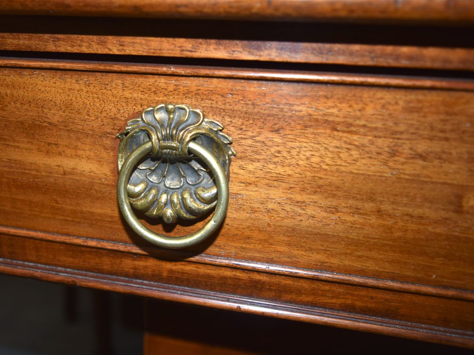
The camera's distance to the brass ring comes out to 12.3 inches.
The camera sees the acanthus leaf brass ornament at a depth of 12.4 inches.
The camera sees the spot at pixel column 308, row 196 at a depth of 11.9 inches.
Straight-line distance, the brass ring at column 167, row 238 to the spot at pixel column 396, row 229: 4.0 inches.
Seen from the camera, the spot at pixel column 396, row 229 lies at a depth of 11.8 inches.
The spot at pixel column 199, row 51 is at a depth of 11.4 inches.
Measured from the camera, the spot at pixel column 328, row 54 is 10.9 inches away.
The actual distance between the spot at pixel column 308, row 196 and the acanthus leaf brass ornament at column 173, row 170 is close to 2.4 inches.
